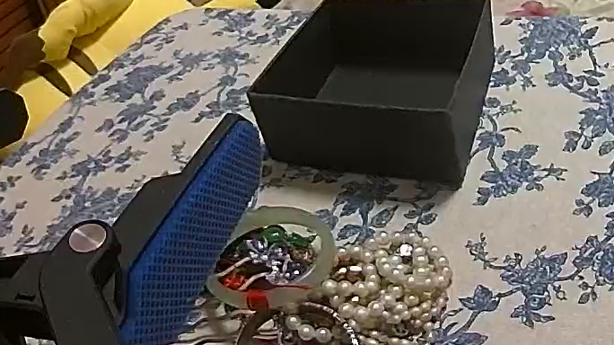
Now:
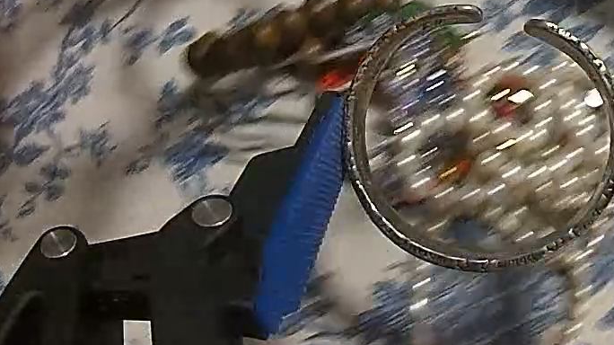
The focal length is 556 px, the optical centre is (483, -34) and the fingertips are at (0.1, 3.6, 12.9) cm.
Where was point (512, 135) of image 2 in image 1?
[354, 290]
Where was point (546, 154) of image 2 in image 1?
[378, 295]
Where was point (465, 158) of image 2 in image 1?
[330, 311]
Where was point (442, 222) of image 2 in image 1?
out of view
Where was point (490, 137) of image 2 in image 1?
[342, 295]
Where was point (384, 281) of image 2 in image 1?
out of view
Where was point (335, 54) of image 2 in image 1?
[228, 270]
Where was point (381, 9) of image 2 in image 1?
[251, 235]
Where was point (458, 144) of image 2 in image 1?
[323, 304]
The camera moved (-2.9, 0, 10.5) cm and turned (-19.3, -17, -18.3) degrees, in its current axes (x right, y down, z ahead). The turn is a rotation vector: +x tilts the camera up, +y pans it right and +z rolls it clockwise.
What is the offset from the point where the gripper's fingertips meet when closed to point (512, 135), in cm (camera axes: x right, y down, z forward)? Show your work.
Same point in image 1: (354, 290)
Lens distortion: too large to triangulate
Depth by eye ≈ 12.9 cm
Right of the camera = (x - centre x) * depth / focal length = (512 - 483) * 12.9 / 556 = 0.7 cm
Down from the camera = (y - centre y) * depth / focal length = (135 - (-34)) * 12.9 / 556 = 3.9 cm
From the fingertips = (right, down, depth) - fingertips = (0.7, 3.9, 12.9) - (0.1, 3.6, 12.9) = (0.6, 0.3, 0.0) cm
Between the fingers? yes
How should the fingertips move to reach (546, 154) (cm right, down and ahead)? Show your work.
Same point in image 1: (378, 295)
Lens distortion: too large to triangulate
Depth by eye ≈ 12.6 cm
Right of the camera ≈ 1.5 cm
Down from the camera ≈ 4.4 cm
From the fingertips = (right, down, depth) - fingertips = (1.5, 4.4, 12.6) - (0.1, 3.6, 12.9) = (1.4, 0.8, -0.3) cm
Between the fingers? yes
